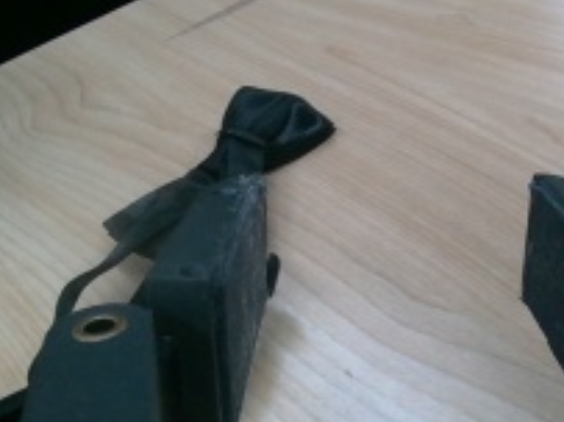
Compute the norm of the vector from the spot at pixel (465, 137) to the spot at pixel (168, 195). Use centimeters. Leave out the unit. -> 12
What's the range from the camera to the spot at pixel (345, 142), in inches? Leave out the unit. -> 10
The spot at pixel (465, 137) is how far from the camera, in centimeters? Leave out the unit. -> 23
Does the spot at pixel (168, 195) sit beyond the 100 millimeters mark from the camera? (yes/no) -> Yes.
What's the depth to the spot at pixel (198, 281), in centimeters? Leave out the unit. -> 7
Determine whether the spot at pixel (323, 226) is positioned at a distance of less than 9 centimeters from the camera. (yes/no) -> No.
